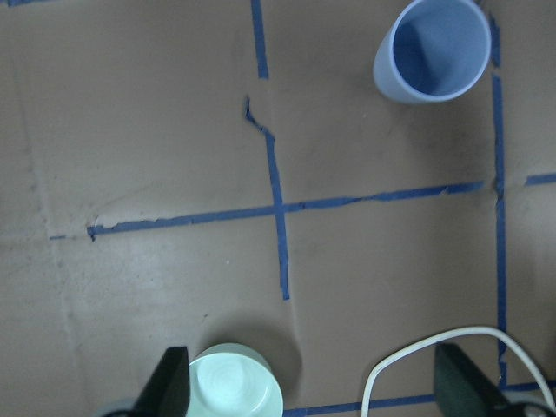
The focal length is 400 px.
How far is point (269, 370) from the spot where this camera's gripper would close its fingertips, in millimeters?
288

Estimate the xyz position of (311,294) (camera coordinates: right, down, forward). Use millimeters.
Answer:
(31, 98, 443)

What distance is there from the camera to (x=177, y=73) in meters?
0.406

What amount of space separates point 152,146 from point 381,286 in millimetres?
288

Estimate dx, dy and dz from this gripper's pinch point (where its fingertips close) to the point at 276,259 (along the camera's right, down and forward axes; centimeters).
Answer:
(-1.8, -0.2, 27.7)

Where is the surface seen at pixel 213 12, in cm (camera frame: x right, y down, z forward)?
(-6.9, -19.1, 39.7)

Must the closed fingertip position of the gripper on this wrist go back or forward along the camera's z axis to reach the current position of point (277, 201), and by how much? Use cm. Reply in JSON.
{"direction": "forward", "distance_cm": 26.7}

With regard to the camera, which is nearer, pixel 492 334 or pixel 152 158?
pixel 152 158

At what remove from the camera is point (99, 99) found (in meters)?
0.409

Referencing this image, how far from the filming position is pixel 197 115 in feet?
1.352

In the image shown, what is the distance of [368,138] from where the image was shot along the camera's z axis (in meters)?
0.417

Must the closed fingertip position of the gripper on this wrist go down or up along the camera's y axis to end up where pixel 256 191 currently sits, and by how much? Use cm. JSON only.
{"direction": "up", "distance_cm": 7.5}

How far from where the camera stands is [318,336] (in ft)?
1.477

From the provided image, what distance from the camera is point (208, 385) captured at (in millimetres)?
454

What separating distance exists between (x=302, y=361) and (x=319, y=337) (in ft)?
0.114

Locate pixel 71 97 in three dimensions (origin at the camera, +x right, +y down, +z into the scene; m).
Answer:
(-0.216, -0.110, 0.409)

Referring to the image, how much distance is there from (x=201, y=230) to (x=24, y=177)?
19.3 cm

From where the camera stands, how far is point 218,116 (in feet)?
1.354

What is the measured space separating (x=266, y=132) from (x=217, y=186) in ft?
0.250

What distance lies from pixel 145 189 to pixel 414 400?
0.385 m

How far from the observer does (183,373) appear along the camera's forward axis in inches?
5.37

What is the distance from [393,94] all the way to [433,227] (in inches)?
6.00

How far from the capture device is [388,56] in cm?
31.2

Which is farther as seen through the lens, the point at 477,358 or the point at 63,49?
the point at 477,358

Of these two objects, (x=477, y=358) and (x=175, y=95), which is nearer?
(x=175, y=95)
